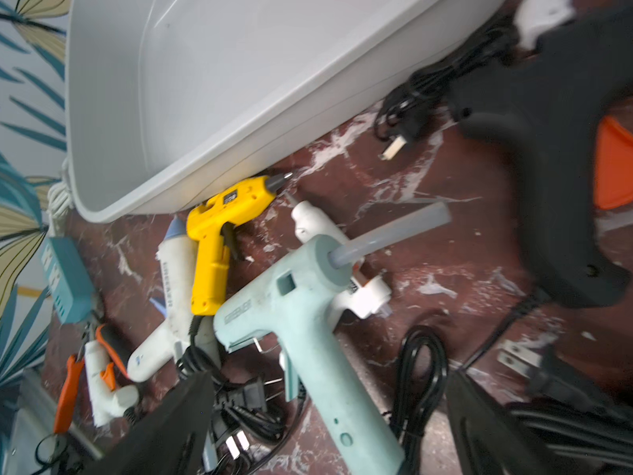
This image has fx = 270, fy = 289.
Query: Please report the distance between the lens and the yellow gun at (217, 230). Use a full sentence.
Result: The camera is separated from the yellow gun at (217, 230) by 28 centimeters.
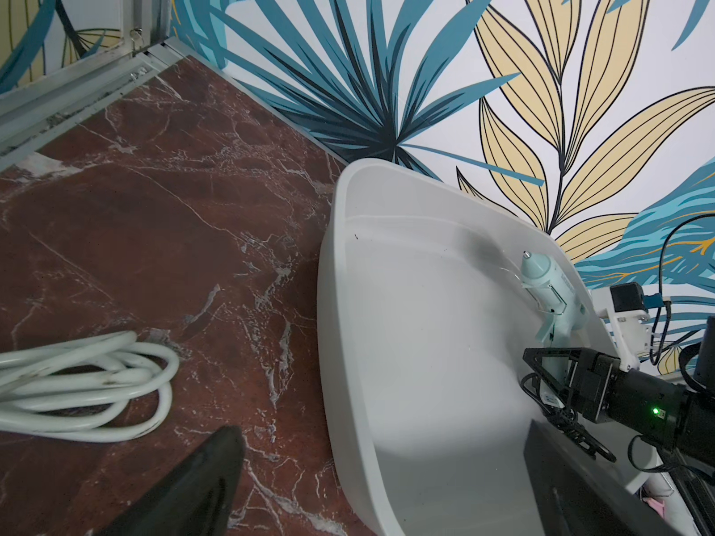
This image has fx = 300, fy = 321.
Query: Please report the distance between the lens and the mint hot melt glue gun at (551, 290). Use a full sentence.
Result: The camera is separated from the mint hot melt glue gun at (551, 290) by 37 centimeters.
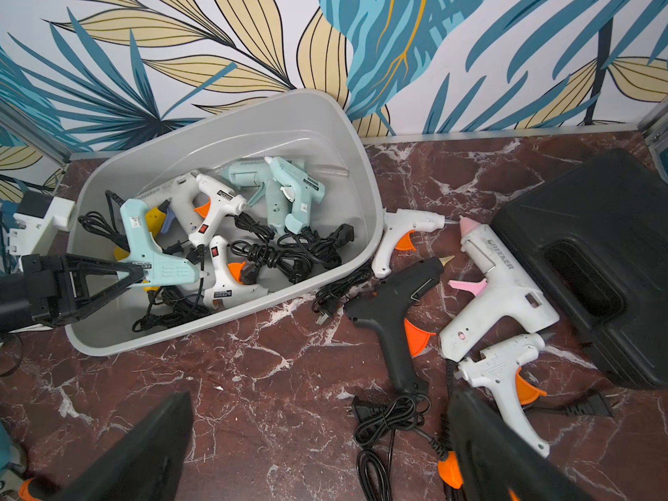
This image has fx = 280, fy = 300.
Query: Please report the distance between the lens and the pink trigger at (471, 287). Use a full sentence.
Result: The camera is separated from the pink trigger at (471, 287) by 39 centimeters.
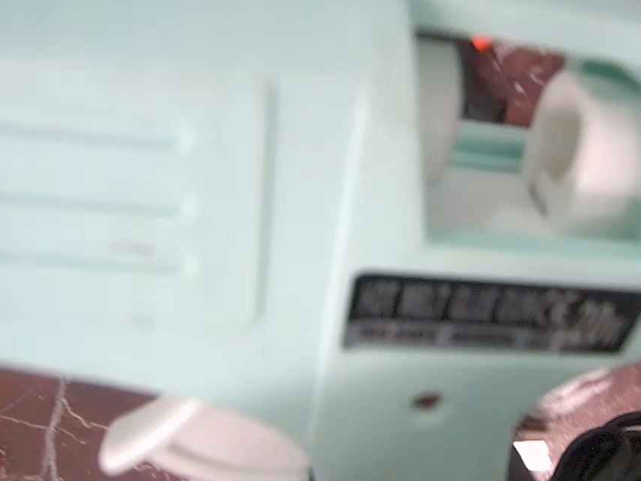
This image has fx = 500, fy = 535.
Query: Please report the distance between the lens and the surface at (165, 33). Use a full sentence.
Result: The camera is separated from the surface at (165, 33) by 4 centimeters.
